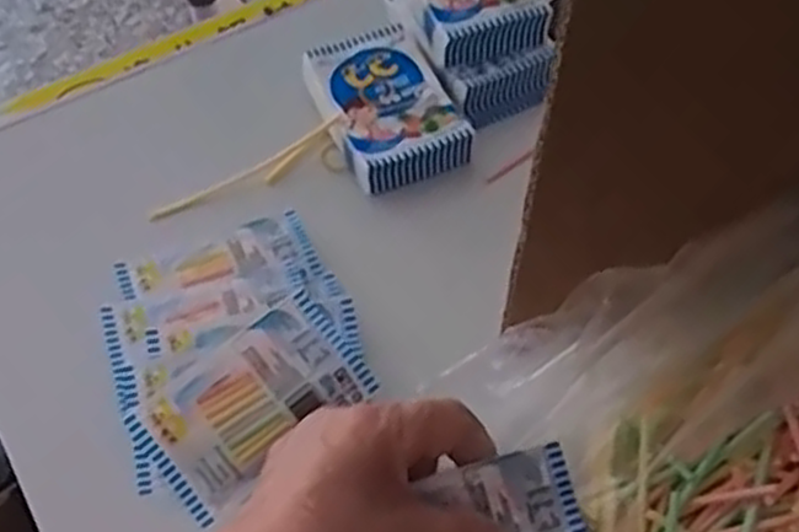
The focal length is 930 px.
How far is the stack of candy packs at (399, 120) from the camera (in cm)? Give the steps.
Edges: (351, 37), (427, 179)
True size ≈ 9.7 cm
Apparent size = √((427 - 351)² + (179 - 37)²) = 161 px
Depth = focal length · true size / apparent size = 930 · 9.7 / 161 = 56.0 cm
